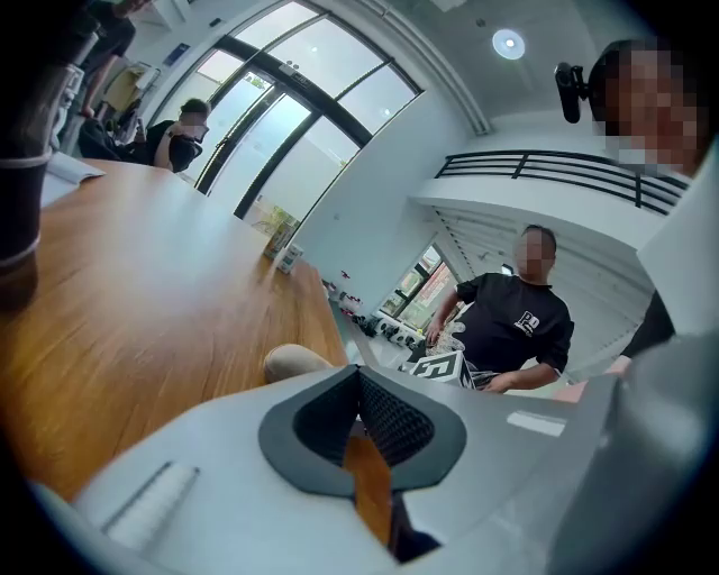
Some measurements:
Question: Could you check if pixel column 358, row 344 is closer to the camera than 19 ft?
Answer: Yes

Question: Could you check if pixel column 358, row 178 is closer to the camera than 5.8 ft?
Answer: No

Question: Could you check if pixel column 451, row 274 is closer to the camera than 31 ft?
Answer: Yes

Question: Could you check if pixel column 408, row 167 is closer to the camera than 20 ft?
Answer: Yes

